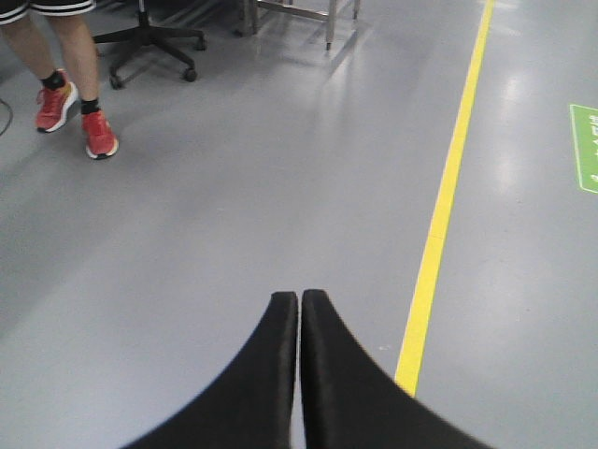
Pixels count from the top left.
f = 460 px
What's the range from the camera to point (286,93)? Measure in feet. 7.4 feet
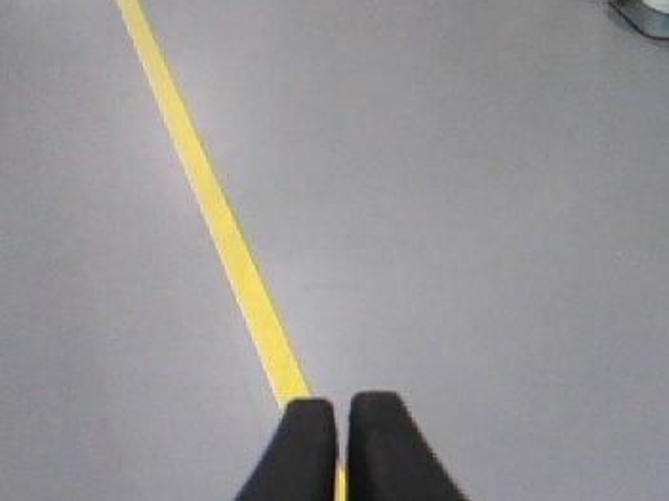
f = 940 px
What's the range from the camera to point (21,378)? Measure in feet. 4.6 feet
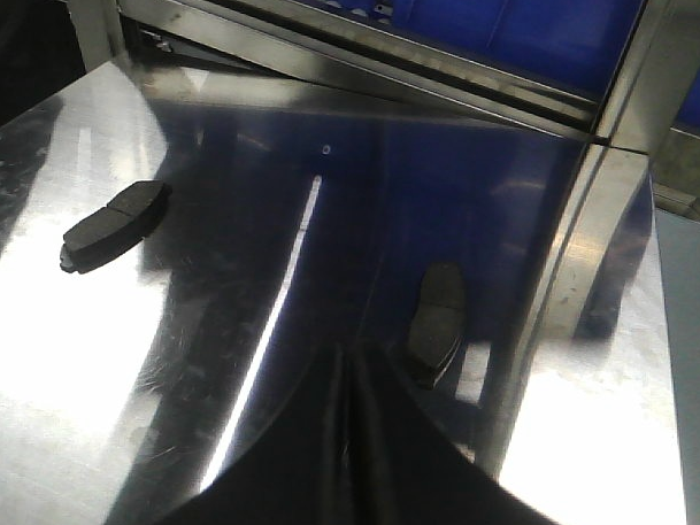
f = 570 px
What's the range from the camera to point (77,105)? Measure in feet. 1.9 feet
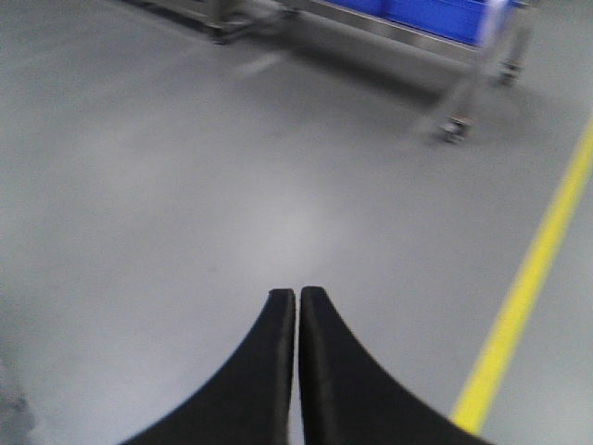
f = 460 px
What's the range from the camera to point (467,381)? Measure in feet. 3.9 feet
